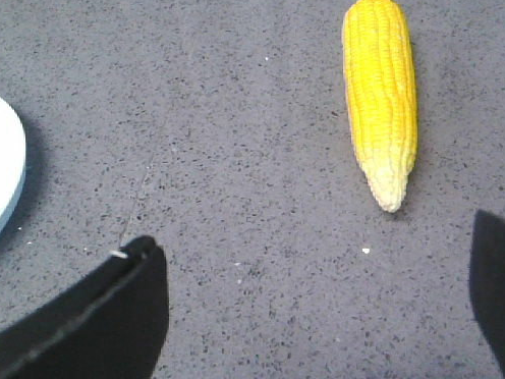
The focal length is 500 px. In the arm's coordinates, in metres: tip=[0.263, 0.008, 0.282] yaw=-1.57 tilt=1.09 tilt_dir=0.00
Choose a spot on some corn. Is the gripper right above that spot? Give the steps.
Corn: at (378, 66)
Going straight down, the gripper lands: below the picture
Gap right in the picture ≈ 0.039 m
Gap up in the picture ≈ 0.206 m
Picture right, in the arm's axes = (cos(yaw), sin(yaw)) = (cos(-1.57), sin(-1.57)) = (0.001, -1.000)
Picture up, in the arm's axes = (-sin(yaw), cos(yaw)) = (1.000, 0.001)
Move = gap right · picture right + gap up · picture up = 0.039 · (0.001, -1.000) + 0.206 · (1.000, 0.001) = (0.206, -0.039) m
Target = tip + move = (0.263, 0.008) + (0.206, -0.039) = (0.469, -0.031) m
Distance to move = √(0.206² + (-0.039)²) = 0.210 m
Lined up (within 0.02 m)? 0.210 ≥ 0.02, so no
